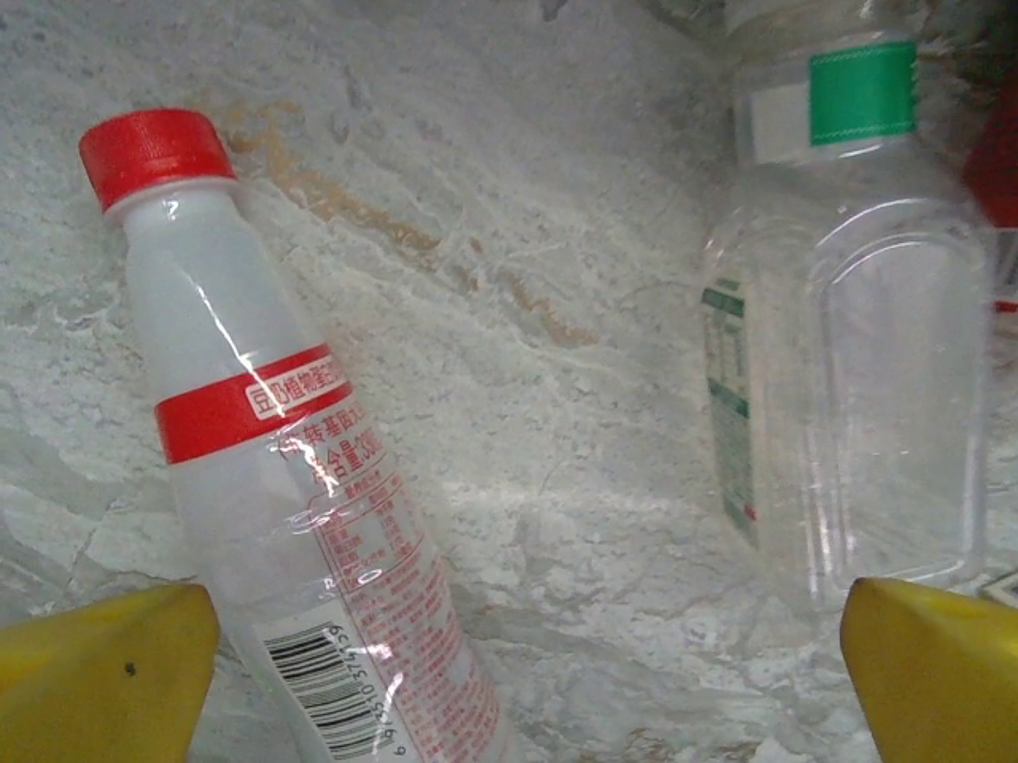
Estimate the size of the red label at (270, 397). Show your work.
Physical size ~ 4.2 cm
Opposite edges: (162, 436), (342, 372)
Size in the image = sqrt((342 - 162)**2 + (436 - 372)**2) = 191 px
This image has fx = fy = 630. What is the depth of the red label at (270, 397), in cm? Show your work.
Depth = focal length * physical size / size in the image = 630 * 4.2 / 191 = 13.9 cm
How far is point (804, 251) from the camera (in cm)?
13.8
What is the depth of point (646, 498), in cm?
20.3
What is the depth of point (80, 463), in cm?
17.6
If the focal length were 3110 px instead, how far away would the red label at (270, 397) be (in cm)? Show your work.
Depth = focal length * physical size / size in the image = 3110 * 4.2 / 191 = 68.4 cm
